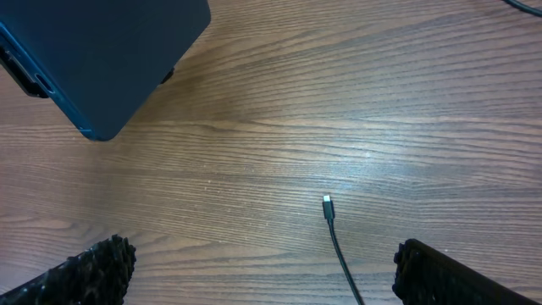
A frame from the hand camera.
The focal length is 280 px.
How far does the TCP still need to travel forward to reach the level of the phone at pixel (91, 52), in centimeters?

roughly 6.1 centimeters

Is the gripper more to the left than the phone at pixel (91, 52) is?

no

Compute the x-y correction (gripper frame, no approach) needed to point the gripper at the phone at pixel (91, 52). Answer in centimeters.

left 8.2 centimeters, then up 6.1 centimeters

